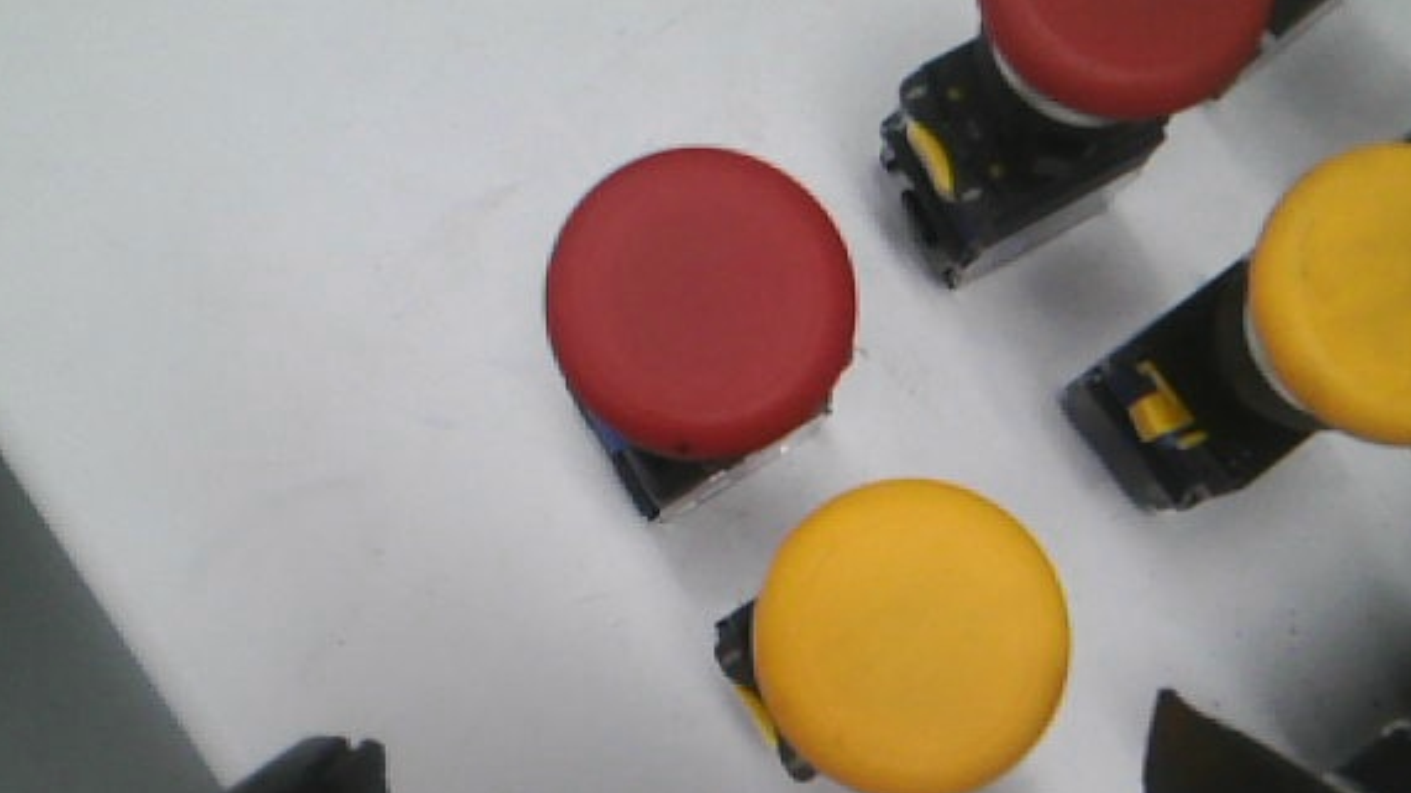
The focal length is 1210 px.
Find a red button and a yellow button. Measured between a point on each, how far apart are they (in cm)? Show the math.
Red button: at (698, 277), depth ≈ 15.0 cm
Yellow button: at (913, 613), depth ≈ 14.4 cm
Difference across the image ≈ 4.8 cm
Depth difference = 15.0 - 14.4 = 0.6 cm
Total distance = √(difference across the image² + depth difference²) = √(4.8² + 0.6²) = 4.8 cm
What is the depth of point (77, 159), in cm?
22.2
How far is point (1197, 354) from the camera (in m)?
0.189
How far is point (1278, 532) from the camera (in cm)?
22.7
